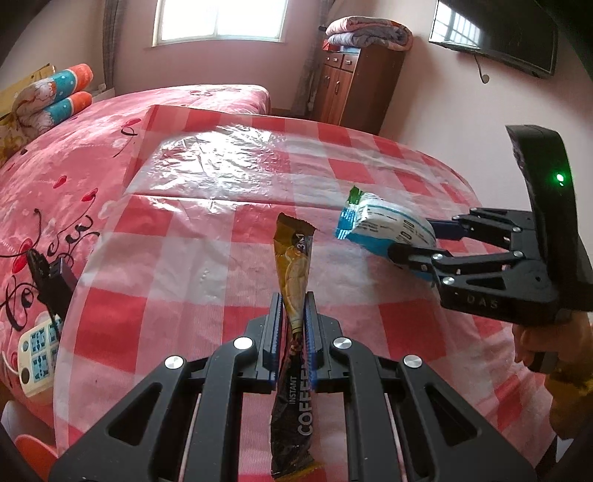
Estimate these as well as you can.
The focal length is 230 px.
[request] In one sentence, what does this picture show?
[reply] It shows two black grippers, each holding a small packet, over a checked table cover in a bedroom.
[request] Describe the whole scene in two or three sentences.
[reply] Black gripper jaws in the foreground hold a narrow coffee sachet above a table with a red and white checked cover. On the right, a hand holds another black gripper that is gripping a blue and white packet. Behind the table are a bed with a pink patterned cover, a bright window, a wooden cabinet and a wall-mounted screen.
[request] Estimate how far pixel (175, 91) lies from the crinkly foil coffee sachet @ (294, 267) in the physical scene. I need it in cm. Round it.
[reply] The 3D distance between the crinkly foil coffee sachet @ (294, 267) and pixel (175, 91) comes to 150 centimetres.
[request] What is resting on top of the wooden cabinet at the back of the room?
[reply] Folded cloth or bedding is on top of the wooden cabinet.
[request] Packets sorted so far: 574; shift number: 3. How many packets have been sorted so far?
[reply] 574 packets have been sorted so far.
